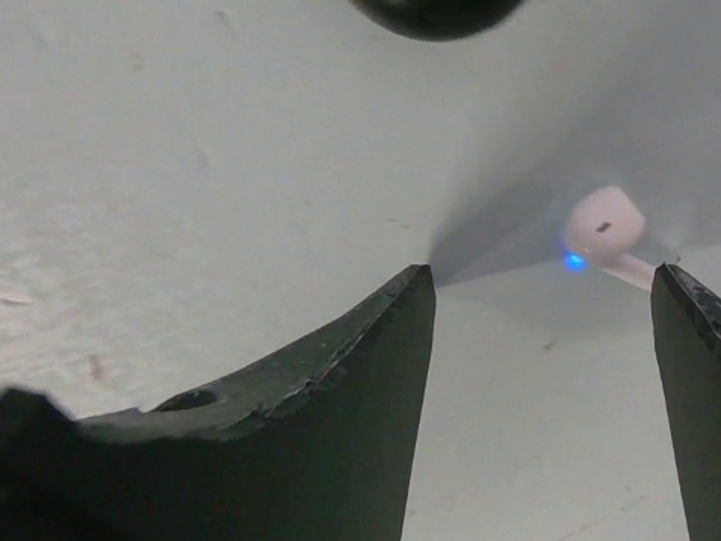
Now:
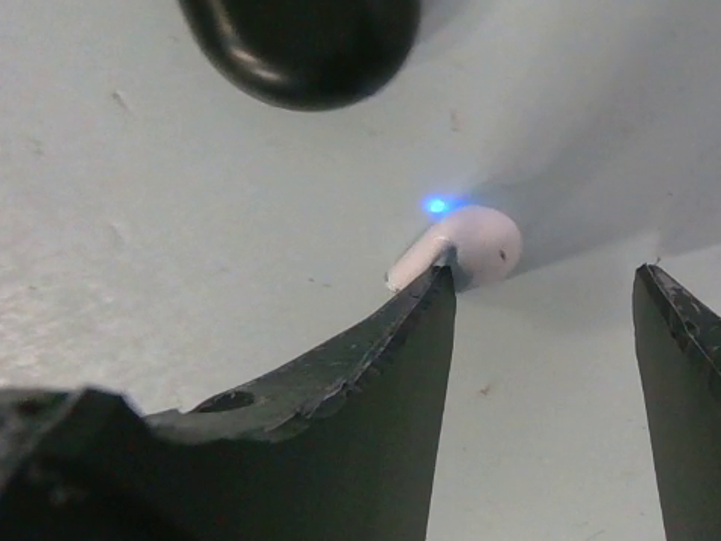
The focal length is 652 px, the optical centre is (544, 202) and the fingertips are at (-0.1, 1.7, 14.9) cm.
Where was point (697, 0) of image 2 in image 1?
out of view
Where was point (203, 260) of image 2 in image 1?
[285, 191]
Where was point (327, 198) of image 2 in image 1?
[417, 136]
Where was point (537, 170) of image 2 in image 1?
[627, 124]
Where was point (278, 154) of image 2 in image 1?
[375, 86]
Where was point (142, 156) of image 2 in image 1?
[240, 77]
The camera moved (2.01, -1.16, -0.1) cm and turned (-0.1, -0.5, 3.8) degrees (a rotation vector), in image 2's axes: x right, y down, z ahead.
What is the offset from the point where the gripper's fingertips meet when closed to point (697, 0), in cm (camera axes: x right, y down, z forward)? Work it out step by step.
In image 1: out of view, so can't triangulate
Estimated depth ~ 13.5 cm
Right of the camera = (x - centre x) * depth / focal length = (697 - 544) * 13.5 / 652 = 3.2 cm
Down from the camera = (y - centre y) * depth / focal length = (0 - 202) * 13.5 / 652 = -4.2 cm
Offset = (right, down, depth) - fingertips = (3.2, -4.2, 13.5) - (-0.1, 1.7, 14.9) = (3.3, -5.9, -1.4) cm
Is that point where the fingertips would close? no
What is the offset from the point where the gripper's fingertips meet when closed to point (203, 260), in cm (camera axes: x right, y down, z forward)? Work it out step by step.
In image 1: (285, 191)
Lens distortion: small
With the camera's turn undone = (285, 191) rotated by (0.1, 0.5, -3.8) degrees = (291, 207)
Disparity in x = 291 - 203 = 88 px
Pixels from centre = 291 - 544 = -253 px
Depth = (focal length * move right - pixels from centre * move ahead) / disparity = (652 * 2.01 - (-253) * (-0.1)) / 88 = (1310.52 - 25.3) / 88 = 1285.22 / 88 = 14.6 cm
Right of the camera = (x - centre x) * depth / focal length = (203 - 544) * 14.6 / 652 = -7.6 cm
Down from the camera = (y - centre y) * depth / focal length = (260 - 202) * 14.6 / 652 = 1.3 cm
Offset = (right, down, depth) - fingertips = (-7.6, 1.3, 14.6) - (-0.1, 1.7, 14.9) = (-7.5, -0.4, -0.3) cm
Is that point where the fingertips would close? no
